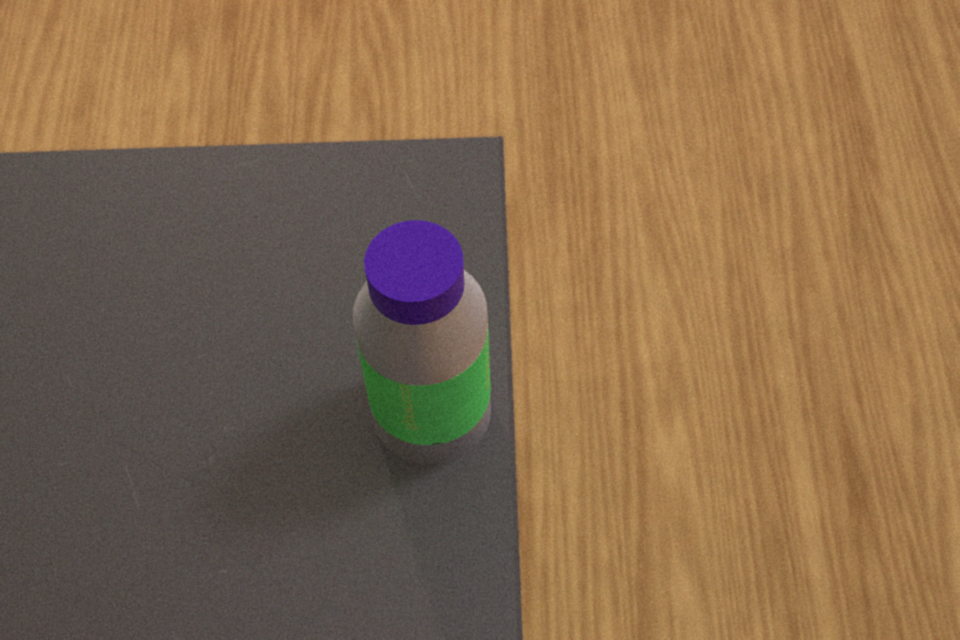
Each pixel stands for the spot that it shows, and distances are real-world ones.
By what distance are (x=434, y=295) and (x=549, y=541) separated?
887mm

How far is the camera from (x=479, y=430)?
46.3 centimetres

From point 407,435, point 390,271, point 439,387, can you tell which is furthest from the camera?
point 407,435

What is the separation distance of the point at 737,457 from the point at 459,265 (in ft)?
3.089

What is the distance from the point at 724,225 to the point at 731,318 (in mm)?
121

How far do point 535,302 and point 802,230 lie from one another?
30.7 centimetres

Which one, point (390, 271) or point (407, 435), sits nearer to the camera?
point (390, 271)

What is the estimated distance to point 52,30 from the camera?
1.621m

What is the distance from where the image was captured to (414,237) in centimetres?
40.0

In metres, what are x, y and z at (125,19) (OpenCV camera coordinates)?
(-0.441, -0.374, 1.628)

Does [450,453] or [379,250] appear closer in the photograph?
[379,250]

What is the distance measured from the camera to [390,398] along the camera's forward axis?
1.410 ft

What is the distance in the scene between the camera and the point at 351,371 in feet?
1.595

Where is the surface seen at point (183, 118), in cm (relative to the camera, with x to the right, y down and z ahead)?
(-34.8, -23.7, 153.9)

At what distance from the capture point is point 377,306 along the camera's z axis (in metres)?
0.400

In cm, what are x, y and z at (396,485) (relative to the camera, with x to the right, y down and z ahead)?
(-2.9, 5.8, 46.1)

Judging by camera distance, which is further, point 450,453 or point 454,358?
point 450,453

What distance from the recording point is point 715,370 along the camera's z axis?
1339mm

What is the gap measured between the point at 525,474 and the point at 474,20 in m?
0.618

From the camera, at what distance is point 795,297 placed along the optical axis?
1.384 metres

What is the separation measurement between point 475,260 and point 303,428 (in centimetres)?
9.6

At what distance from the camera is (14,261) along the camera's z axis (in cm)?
51.7

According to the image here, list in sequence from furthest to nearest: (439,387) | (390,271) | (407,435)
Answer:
(407,435), (439,387), (390,271)
